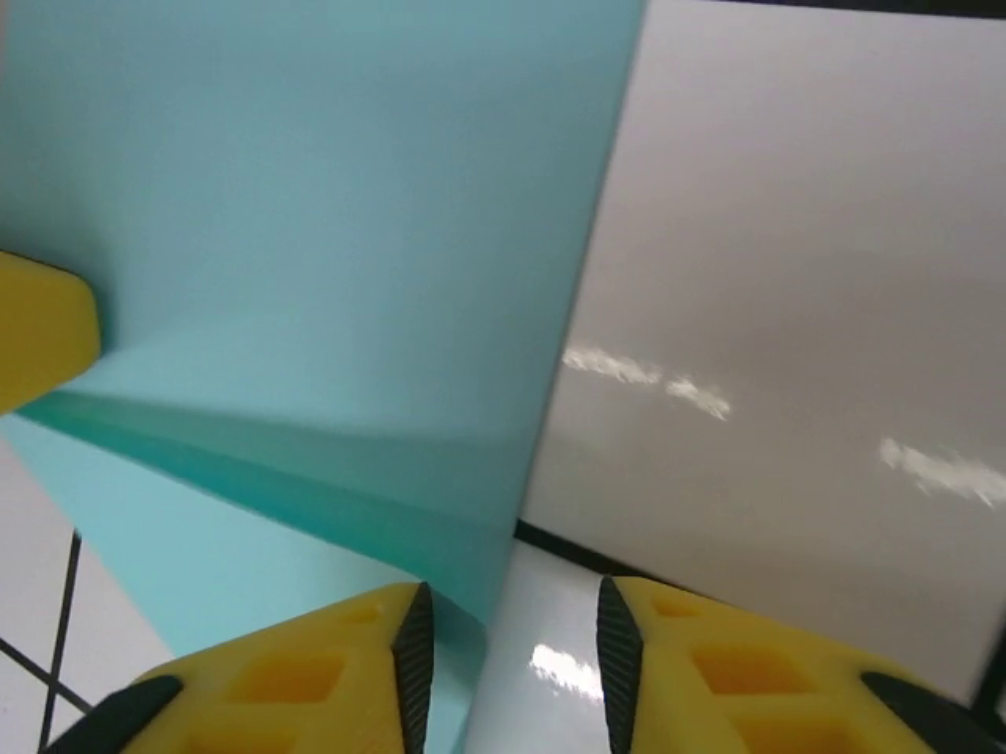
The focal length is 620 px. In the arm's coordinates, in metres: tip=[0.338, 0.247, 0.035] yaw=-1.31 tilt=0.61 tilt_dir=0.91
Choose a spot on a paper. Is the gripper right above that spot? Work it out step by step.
Paper: at (316, 236)
Going straight down, the gripper lands at: (567, 567)
Gap right in the picture ~ -0.054 m
Gap up in the picture ~ 0.067 m
Picture right, in the arm's axes = (cos(yaw), sin(yaw)) = (cos(-1.31), sin(-1.31)) = (0.258, -0.966)
Picture up, in the arm's axes = (-sin(yaw), cos(yaw)) = (0.966, 0.258)
Move = gap right * picture right + gap up * picture up = -0.054 * (0.258, -0.966) + 0.067 * (0.966, 0.258) = (0.051, 0.069) m
New position = tip + move = (0.338, 0.247) + (0.051, 0.069) = (0.389, 0.316) m
Length of the move = sqrt(0.051**2 + 0.069**2) = 0.086 m
Lined up (within 0.02 m)? 0.086 >= 0.02, so no
